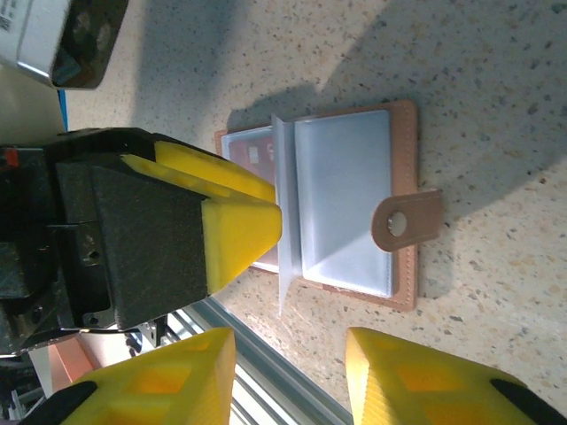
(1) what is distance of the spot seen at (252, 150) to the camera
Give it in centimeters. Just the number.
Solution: 23.7
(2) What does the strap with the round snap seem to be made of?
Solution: Tan leather or faux leather
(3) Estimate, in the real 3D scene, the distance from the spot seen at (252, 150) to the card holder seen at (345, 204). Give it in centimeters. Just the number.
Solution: 8.5
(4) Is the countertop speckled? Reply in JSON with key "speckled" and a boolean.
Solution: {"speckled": true}
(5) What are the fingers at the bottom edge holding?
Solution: The yellow fingers at the bottom edge are apart and aren't holding anything.
